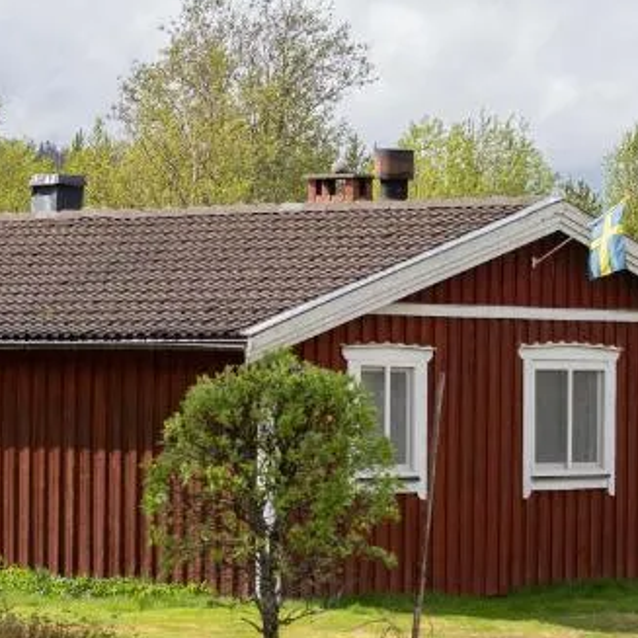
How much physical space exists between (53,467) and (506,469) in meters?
4.34

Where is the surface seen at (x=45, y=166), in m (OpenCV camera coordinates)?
(-7.54, -4.20, 66.33)

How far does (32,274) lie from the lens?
24.4 meters

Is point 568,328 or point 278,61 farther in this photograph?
point 278,61

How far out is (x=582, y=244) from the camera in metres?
23.8

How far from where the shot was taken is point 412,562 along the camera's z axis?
22.0m

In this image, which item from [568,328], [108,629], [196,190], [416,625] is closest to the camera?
[416,625]

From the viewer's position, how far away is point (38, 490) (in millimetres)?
22524

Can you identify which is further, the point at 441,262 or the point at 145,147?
the point at 145,147

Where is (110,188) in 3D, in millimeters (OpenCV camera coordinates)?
(-4797, -3003, 55160)

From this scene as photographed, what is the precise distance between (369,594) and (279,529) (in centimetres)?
886

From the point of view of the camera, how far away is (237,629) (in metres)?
19.5

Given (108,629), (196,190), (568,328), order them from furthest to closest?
(196,190) > (568,328) > (108,629)

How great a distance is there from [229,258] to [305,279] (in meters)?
1.79

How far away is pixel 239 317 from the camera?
826 inches

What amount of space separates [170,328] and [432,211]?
3.68 metres

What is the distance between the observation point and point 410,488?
72.0ft

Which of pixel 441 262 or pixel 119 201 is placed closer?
pixel 441 262

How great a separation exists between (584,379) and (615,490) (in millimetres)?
1184

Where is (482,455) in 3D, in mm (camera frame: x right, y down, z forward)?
(1562, 1302, 22814)

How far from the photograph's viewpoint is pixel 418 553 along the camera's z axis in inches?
872

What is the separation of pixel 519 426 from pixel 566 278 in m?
1.60

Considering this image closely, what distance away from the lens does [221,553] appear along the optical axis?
43.2 feet
